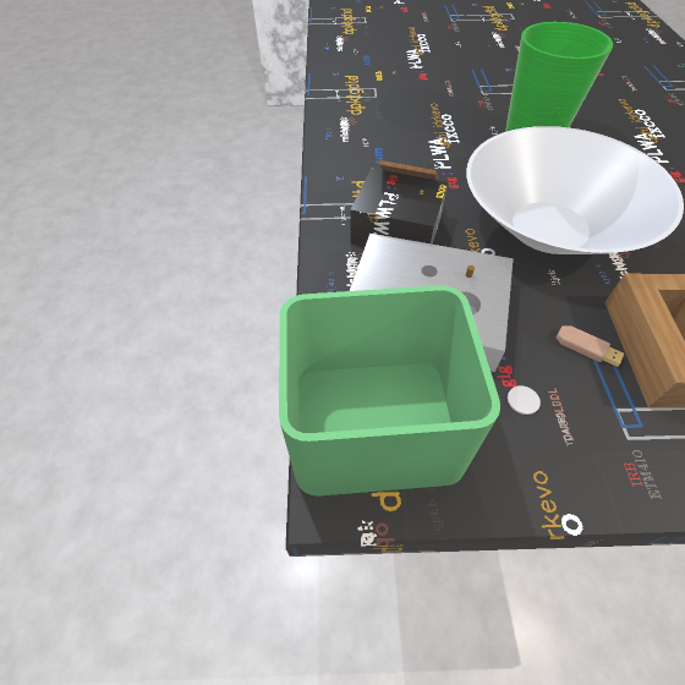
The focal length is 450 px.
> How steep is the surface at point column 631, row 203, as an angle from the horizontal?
About 44°.
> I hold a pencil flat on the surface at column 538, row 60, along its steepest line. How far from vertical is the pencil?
About 6°.
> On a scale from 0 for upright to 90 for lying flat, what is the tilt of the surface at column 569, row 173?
About 47°.
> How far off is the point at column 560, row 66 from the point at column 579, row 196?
About 12 centimeters.
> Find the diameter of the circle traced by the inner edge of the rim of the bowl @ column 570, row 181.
About 18 centimeters.
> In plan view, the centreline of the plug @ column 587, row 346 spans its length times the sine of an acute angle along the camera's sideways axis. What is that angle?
About 54°.
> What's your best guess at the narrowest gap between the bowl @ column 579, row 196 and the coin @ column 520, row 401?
About 12 centimeters.
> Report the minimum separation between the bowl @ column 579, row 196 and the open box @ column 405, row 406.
About 12 centimeters.
